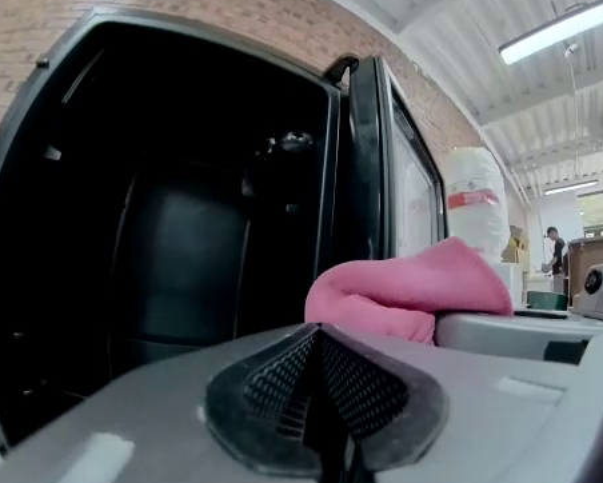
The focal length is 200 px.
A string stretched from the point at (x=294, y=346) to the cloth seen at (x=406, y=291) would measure 6 cm.
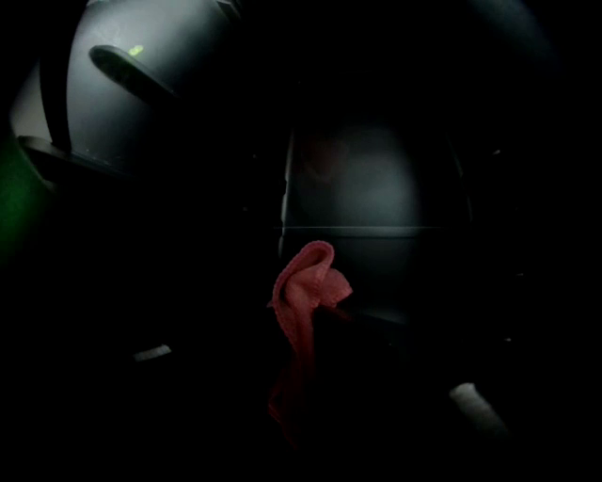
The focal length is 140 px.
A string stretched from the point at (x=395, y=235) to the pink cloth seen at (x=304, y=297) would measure 14 cm.
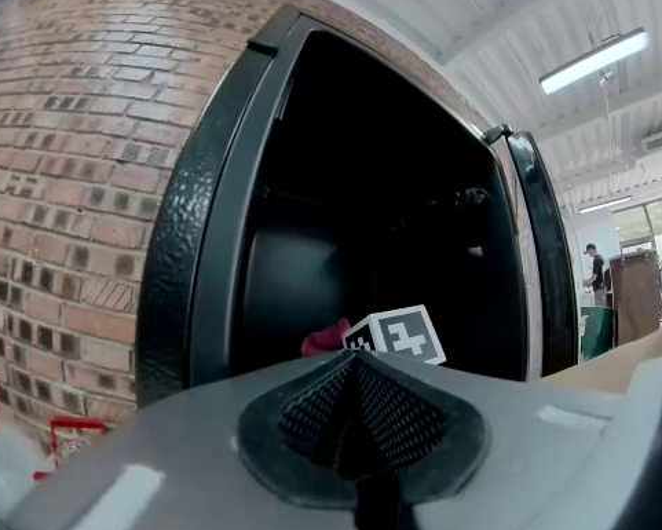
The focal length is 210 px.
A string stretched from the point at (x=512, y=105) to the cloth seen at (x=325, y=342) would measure 306 cm.
